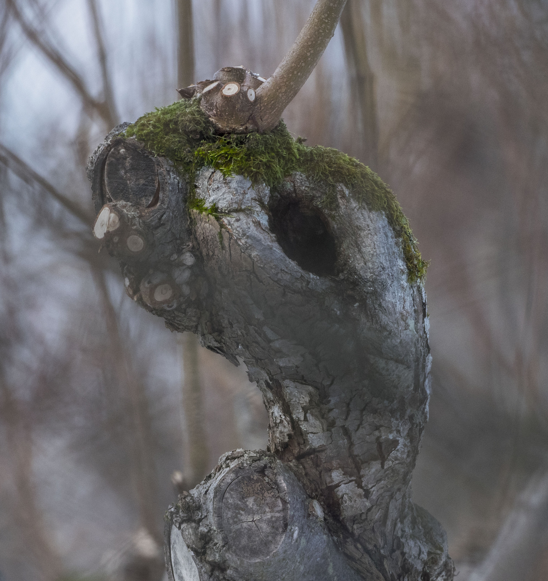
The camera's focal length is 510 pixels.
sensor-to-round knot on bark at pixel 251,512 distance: 338mm
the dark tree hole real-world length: 63mm
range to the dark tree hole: 363mm
